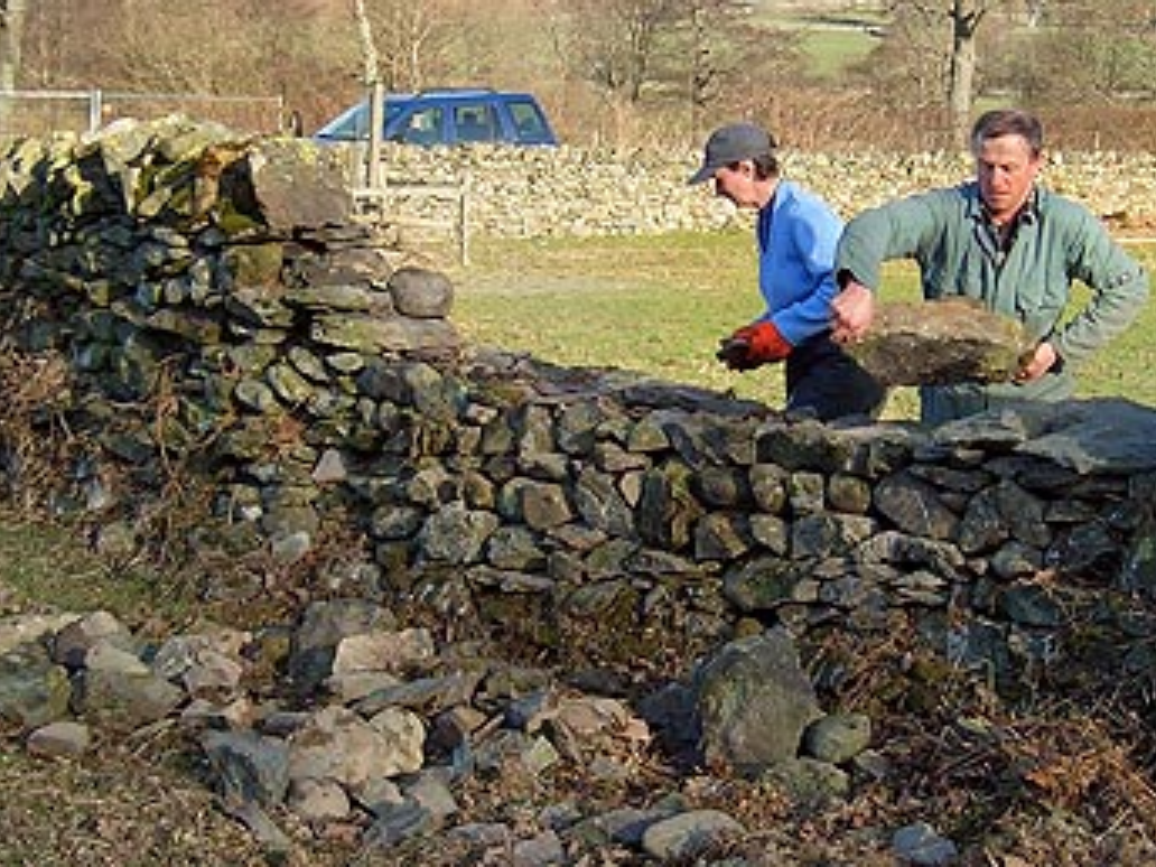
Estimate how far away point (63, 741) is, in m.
6.379
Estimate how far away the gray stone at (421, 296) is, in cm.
864.8
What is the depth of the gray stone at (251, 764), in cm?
595.3
